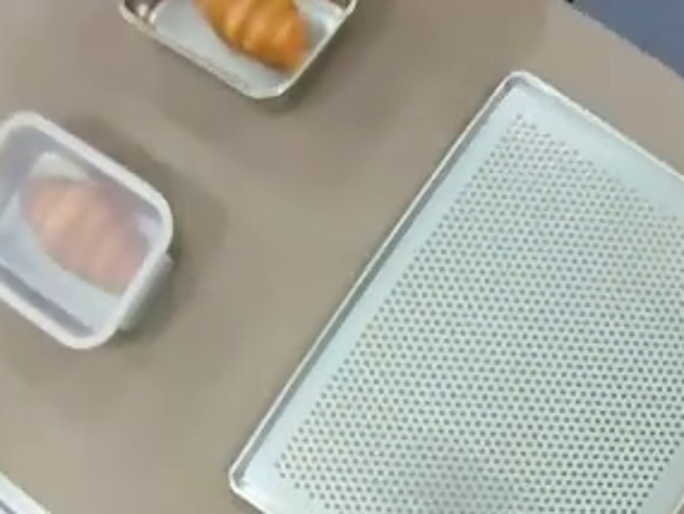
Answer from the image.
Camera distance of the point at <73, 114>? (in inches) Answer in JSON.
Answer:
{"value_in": 29.6}
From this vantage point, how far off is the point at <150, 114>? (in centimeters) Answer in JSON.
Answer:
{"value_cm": 74.2}
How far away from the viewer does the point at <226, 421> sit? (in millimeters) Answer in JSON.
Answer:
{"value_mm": 676}
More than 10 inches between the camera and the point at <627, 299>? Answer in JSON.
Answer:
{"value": true}
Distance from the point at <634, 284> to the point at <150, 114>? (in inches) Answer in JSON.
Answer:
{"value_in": 17.1}
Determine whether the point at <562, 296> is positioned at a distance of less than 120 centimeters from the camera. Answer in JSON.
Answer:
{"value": true}
